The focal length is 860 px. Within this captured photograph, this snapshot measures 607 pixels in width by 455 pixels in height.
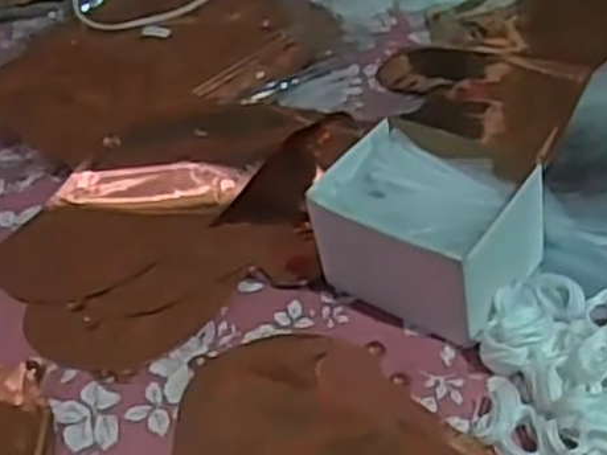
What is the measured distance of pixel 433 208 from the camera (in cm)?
51.5

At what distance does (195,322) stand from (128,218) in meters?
0.118

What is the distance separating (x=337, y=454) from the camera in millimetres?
462

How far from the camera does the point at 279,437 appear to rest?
1.552 feet

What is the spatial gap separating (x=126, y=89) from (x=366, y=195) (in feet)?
1.160

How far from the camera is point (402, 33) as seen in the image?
2.859ft

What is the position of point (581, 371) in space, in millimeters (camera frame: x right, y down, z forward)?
(149, 77, 457)

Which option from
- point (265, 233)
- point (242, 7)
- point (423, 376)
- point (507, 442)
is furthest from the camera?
point (242, 7)

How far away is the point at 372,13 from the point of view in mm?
911

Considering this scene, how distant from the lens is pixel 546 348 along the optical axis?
1.581ft

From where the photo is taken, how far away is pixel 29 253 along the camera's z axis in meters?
0.623

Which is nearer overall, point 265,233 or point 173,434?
point 173,434

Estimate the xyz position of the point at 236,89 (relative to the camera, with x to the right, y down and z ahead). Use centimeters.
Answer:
(-5.9, -12.2, 76.3)

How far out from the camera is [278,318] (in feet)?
1.804

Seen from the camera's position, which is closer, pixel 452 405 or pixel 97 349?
pixel 452 405

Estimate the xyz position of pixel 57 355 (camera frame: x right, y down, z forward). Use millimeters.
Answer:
(-153, 79, 541)

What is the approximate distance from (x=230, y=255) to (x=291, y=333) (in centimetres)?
8.6

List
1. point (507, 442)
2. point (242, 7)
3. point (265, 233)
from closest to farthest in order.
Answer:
point (507, 442)
point (265, 233)
point (242, 7)

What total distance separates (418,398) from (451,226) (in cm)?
10.2

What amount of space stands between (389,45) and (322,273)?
1.171ft

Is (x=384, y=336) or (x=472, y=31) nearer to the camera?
(x=384, y=336)

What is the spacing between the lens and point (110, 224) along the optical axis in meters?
0.633

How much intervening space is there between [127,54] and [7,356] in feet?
1.216
